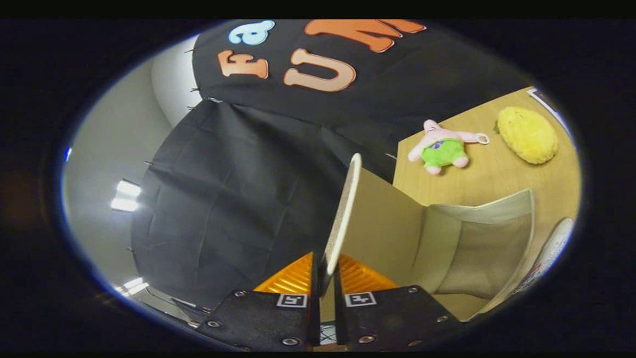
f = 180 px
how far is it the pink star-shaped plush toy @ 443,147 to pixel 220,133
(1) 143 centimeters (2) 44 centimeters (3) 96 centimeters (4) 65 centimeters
3
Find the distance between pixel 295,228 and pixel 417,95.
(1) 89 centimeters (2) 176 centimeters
1
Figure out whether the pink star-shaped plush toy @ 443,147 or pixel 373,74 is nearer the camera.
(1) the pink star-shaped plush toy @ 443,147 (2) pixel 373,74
1
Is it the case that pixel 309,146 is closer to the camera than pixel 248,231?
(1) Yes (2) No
2
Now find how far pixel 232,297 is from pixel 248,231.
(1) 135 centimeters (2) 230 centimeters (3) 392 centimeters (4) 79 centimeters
4
